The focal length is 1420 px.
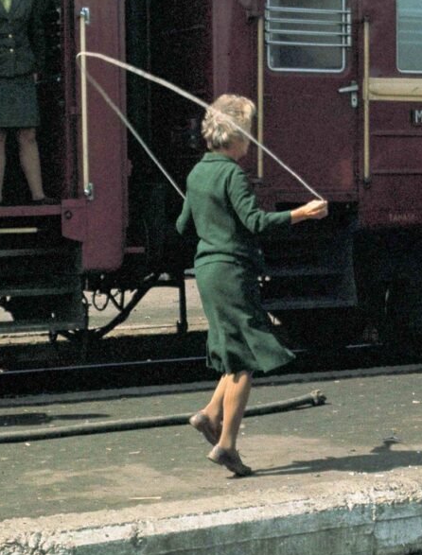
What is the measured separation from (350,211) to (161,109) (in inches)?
62.8

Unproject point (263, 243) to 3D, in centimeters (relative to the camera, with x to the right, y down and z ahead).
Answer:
(37, -24, 995)

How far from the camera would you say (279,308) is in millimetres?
9809

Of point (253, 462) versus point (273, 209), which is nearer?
point (253, 462)

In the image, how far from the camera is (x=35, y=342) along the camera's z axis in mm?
12154

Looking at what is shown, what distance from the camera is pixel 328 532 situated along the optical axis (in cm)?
535

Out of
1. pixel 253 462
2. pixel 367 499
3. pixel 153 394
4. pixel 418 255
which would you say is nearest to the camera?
pixel 367 499

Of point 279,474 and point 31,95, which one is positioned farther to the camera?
point 31,95

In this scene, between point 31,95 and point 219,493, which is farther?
point 31,95

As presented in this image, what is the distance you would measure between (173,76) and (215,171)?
4.15 metres

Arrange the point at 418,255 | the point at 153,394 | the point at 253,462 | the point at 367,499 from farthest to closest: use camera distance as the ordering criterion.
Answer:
the point at 418,255, the point at 153,394, the point at 253,462, the point at 367,499

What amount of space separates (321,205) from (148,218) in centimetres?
425

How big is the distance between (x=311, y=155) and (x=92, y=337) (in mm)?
2177

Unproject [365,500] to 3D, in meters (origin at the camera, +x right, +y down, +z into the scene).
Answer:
(0.59, 0.86, 5.43)

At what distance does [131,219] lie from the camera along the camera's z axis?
33.2ft

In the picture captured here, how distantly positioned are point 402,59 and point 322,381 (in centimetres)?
260

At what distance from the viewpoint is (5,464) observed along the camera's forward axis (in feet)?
22.2

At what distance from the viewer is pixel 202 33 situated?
391 inches

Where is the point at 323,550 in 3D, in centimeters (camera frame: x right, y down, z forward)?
(42, 103, 533)

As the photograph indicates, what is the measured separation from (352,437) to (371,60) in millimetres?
3801

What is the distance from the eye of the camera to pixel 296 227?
33.4 feet

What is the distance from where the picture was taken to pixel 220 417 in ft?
22.0

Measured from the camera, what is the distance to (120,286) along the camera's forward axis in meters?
10.5
